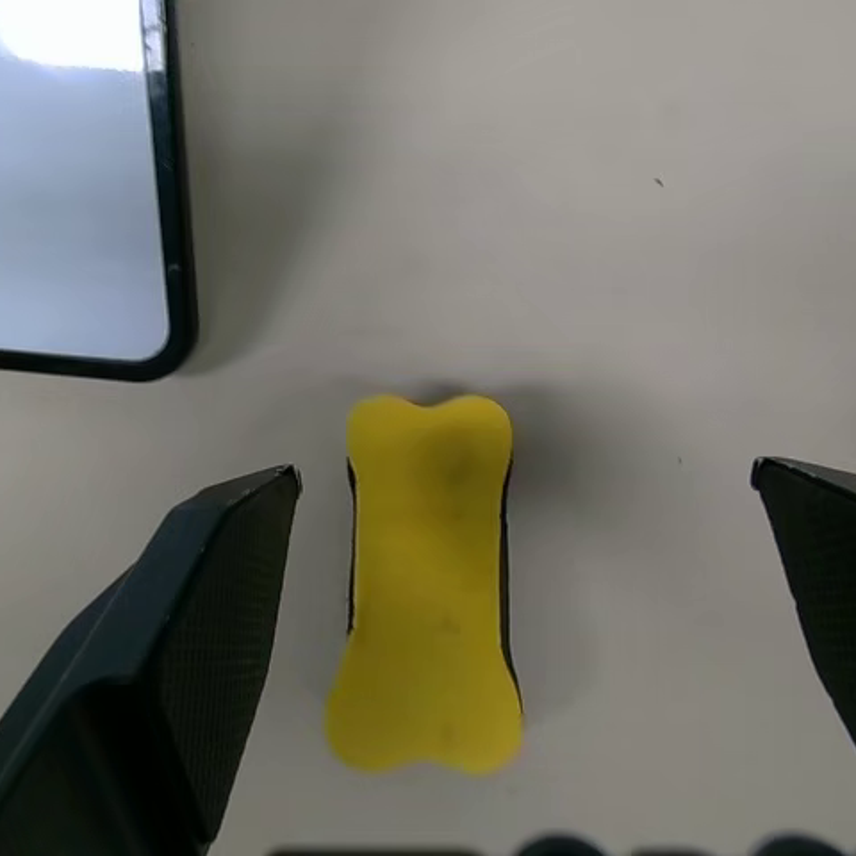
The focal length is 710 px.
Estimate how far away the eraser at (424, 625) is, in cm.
13.8
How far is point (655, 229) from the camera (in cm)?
15.7
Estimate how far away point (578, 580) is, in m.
0.160
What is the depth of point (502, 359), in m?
0.160
